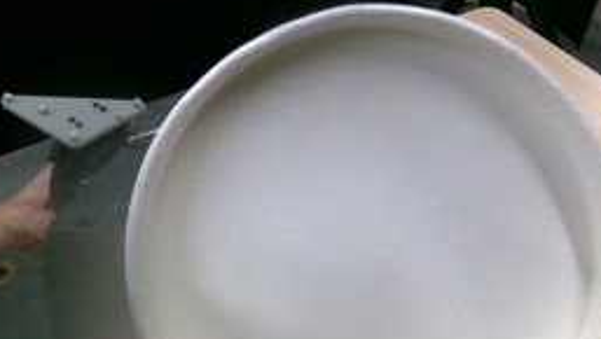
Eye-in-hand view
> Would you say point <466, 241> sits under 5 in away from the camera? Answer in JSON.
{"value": true}
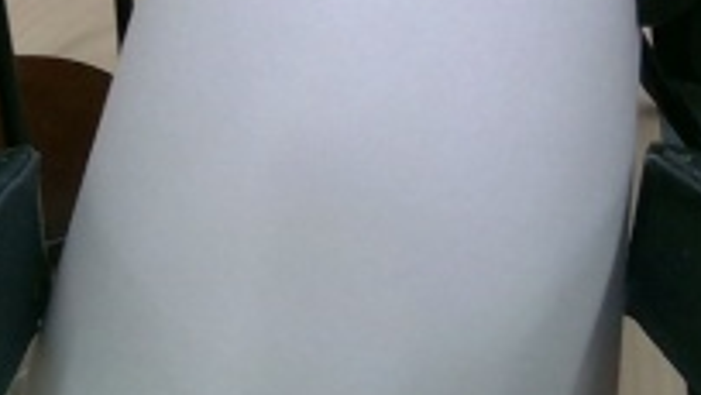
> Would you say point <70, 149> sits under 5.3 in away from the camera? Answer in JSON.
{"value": false}
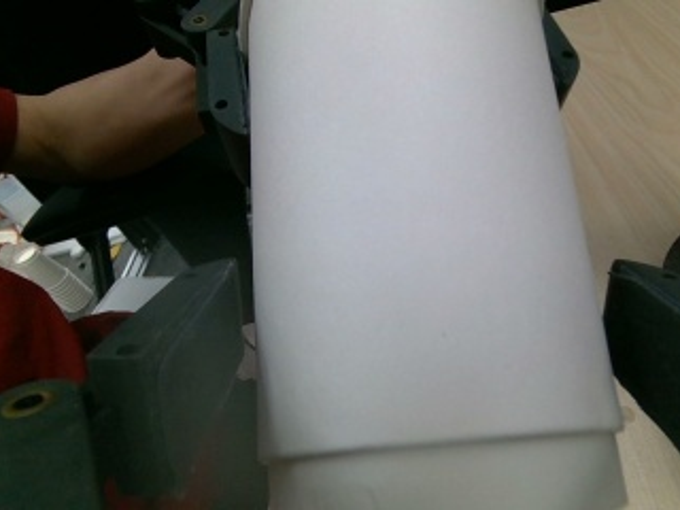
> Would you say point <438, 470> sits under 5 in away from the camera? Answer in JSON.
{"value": true}
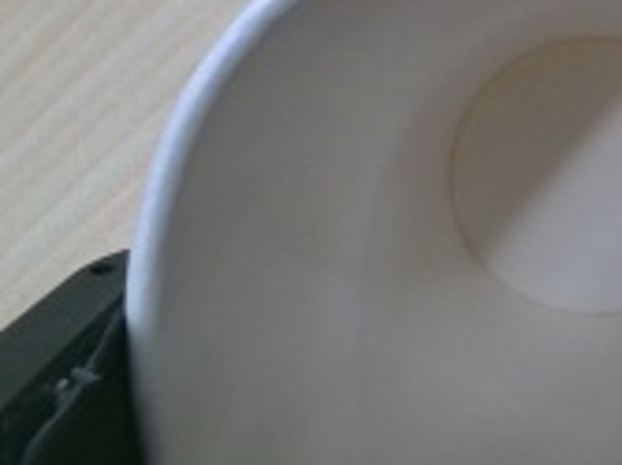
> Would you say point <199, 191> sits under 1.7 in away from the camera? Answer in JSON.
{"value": false}
